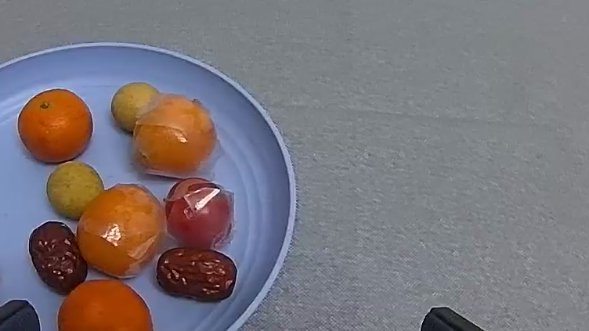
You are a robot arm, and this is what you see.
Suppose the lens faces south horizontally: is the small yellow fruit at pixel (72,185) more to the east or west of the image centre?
east
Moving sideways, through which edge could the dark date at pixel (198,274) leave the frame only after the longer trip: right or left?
right
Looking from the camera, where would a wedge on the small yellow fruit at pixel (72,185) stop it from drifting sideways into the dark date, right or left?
right
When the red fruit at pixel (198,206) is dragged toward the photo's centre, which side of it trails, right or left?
left
